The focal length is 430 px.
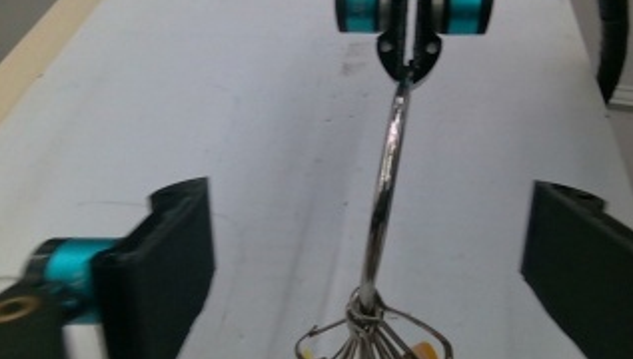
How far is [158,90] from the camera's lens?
1.279ft

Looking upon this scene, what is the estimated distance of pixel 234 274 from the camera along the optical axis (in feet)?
0.915

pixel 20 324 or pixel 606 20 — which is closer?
pixel 20 324

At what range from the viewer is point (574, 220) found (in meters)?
0.083

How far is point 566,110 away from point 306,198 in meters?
0.223

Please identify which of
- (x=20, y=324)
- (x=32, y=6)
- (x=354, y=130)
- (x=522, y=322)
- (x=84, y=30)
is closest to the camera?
(x=20, y=324)

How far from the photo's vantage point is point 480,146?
1.079 ft

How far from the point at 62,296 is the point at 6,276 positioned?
0.274m

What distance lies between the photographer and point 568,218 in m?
0.085

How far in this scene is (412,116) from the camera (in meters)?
0.352

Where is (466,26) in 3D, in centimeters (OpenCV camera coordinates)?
(4.6, -4.6, 13.1)

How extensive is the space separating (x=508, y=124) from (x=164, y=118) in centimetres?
28.1

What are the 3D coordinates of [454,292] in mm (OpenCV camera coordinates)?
(84, 69, 262)

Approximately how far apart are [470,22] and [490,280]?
0.185 m

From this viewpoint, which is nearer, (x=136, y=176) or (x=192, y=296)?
(x=192, y=296)

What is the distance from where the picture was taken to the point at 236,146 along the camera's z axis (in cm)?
34.4

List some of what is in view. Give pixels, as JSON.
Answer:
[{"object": "whisk", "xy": [388, 174]}]

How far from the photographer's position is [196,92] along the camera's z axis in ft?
1.265
